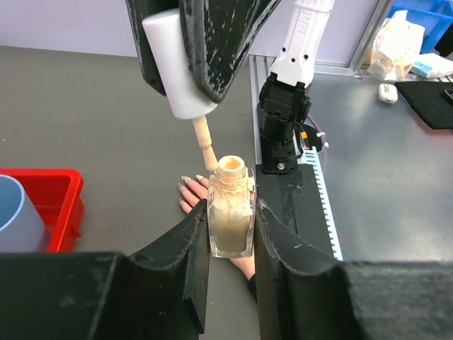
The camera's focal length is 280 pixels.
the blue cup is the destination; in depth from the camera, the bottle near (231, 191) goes farther
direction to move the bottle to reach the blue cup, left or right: left
